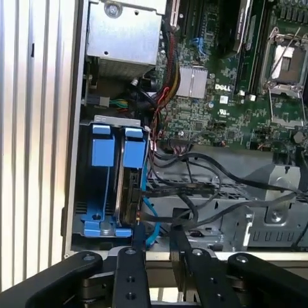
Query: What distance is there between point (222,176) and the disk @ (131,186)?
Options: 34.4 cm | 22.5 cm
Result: 22.5 cm
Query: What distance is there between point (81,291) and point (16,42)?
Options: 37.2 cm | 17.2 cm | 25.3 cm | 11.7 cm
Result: 37.2 cm
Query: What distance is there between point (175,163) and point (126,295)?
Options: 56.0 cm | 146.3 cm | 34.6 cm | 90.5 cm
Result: 34.6 cm
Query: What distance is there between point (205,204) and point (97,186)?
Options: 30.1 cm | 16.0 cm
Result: 16.0 cm
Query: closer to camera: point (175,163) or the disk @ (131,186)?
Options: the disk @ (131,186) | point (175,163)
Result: the disk @ (131,186)
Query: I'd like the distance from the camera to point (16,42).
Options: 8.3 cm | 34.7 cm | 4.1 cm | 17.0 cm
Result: 34.7 cm
